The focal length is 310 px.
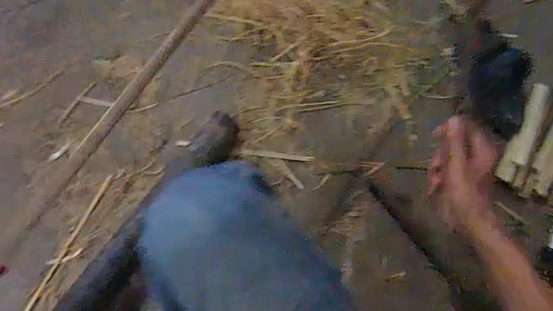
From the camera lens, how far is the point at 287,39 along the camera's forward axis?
0.67m

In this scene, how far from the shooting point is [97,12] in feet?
2.39

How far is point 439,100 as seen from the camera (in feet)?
2.16

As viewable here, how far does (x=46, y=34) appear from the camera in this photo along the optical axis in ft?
2.22

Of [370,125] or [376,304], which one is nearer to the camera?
[376,304]

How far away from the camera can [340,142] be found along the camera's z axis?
66.9 cm

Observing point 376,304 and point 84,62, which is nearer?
point 376,304

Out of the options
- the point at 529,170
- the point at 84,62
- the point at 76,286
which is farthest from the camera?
the point at 84,62

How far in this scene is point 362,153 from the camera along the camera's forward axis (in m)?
0.66

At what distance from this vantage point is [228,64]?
69.4cm

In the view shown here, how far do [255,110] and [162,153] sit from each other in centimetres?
21.3

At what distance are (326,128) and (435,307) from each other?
1.243 ft

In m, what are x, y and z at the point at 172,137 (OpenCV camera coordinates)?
(-0.220, -0.039, 0.662)

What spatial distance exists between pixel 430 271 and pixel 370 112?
33.2 cm

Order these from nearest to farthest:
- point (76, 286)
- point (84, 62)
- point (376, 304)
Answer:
point (76, 286) < point (376, 304) < point (84, 62)

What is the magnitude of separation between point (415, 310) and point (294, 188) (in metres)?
0.29

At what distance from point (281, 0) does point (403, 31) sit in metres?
0.27

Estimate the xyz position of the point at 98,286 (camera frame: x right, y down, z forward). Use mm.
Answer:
(-296, 217, 522)

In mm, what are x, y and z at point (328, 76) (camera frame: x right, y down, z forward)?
(113, -171, 682)

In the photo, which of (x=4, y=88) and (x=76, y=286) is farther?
(x=4, y=88)

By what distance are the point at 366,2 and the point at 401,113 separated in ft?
0.84

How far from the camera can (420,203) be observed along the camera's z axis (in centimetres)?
59.1

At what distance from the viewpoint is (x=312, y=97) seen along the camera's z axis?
0.68m
